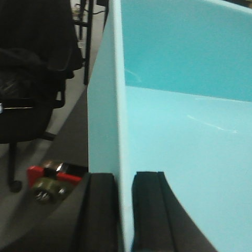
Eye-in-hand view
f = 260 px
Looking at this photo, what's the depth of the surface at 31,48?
Approximately 119.2 centimeters.
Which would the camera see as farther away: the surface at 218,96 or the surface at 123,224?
The surface at 218,96.
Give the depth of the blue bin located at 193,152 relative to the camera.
Approximately 25.4 centimeters.
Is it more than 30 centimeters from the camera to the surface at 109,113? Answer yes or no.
No.
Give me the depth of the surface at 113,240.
Approximately 8.2 centimeters.
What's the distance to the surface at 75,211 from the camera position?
Approximately 8.7 centimeters.
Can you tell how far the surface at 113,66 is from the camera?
Approximately 15.2 centimeters.
